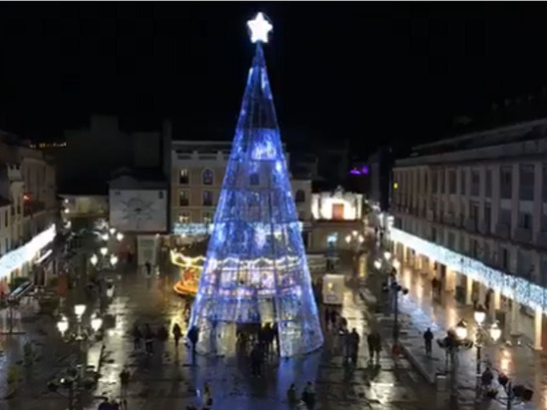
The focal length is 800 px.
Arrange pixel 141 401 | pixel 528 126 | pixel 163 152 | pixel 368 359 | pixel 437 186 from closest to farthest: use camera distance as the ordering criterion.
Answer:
1. pixel 141 401
2. pixel 368 359
3. pixel 528 126
4. pixel 437 186
5. pixel 163 152

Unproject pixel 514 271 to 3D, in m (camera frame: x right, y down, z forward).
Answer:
(13.03, 3.61, 43.37)

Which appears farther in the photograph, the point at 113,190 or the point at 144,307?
the point at 113,190

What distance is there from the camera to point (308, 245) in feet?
252

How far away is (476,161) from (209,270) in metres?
22.1

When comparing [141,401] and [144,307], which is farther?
[144,307]

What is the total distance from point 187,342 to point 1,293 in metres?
16.4

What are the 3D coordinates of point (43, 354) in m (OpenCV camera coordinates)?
(-10.74, 7.02, 37.02)

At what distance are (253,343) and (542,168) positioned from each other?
54.1 feet

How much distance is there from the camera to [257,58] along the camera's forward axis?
3865 cm

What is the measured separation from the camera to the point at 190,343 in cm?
3776

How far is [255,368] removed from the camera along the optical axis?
33.7 meters

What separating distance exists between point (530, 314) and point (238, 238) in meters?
16.1

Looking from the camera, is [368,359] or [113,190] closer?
[368,359]

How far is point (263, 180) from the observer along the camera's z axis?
38.4 m

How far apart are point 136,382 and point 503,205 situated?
968 inches

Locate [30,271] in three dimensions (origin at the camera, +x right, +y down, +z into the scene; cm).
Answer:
(-1865, 513, 6061)

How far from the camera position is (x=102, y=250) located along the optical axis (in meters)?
68.2

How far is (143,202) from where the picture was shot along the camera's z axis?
2890 inches

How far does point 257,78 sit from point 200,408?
17.0 m

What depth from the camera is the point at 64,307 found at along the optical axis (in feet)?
163

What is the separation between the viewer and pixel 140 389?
31253 mm

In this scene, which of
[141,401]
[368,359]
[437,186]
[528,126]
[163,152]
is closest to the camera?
[141,401]
